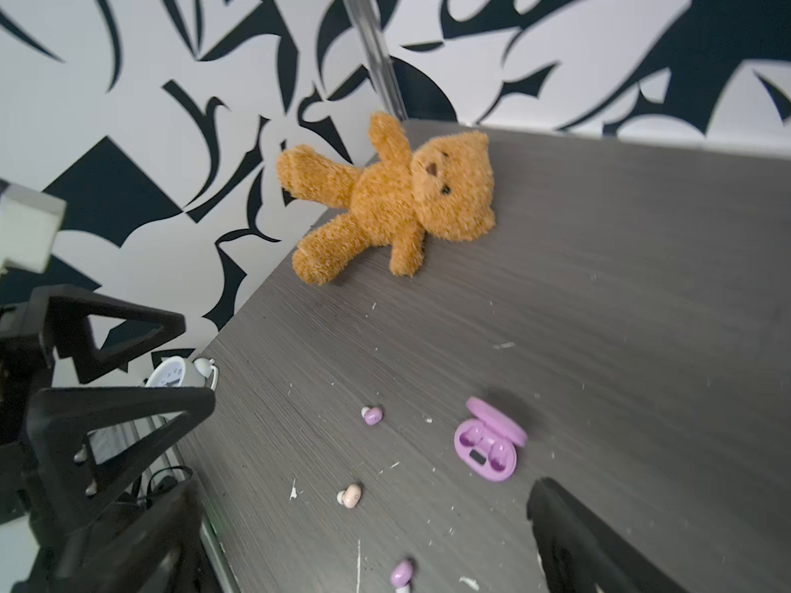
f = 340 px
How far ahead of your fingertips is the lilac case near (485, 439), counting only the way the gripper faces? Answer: Along the gripper's pointing direction, the lilac case near (485, 439) lies ahead of the fingertips by 175 millimetres.
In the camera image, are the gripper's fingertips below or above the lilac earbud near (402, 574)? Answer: The gripper's fingertips appear above the lilac earbud near (402, 574) in the camera image.
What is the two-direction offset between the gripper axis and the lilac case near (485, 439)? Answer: In the gripper's frame, pointing the fingers straight at the lilac case near (485, 439) calls for a shift of 117 millimetres right and 171 millimetres down.
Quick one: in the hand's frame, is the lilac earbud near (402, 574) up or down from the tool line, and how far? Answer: The vertical component of the lilac earbud near (402, 574)'s offset from the gripper axis, in the wrist image, is 256 millimetres down.
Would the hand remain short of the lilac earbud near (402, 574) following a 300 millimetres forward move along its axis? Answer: No.
